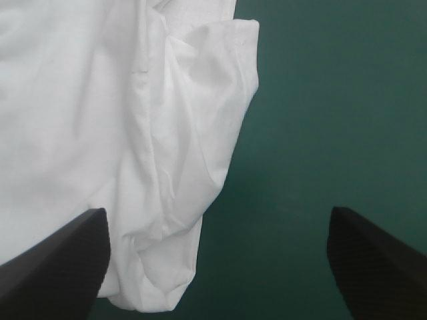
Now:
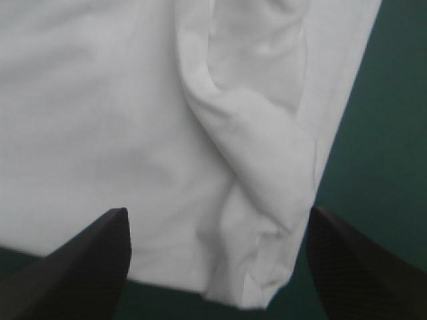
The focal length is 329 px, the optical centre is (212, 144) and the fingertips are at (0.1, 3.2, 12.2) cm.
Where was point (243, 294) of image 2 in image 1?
[142, 298]
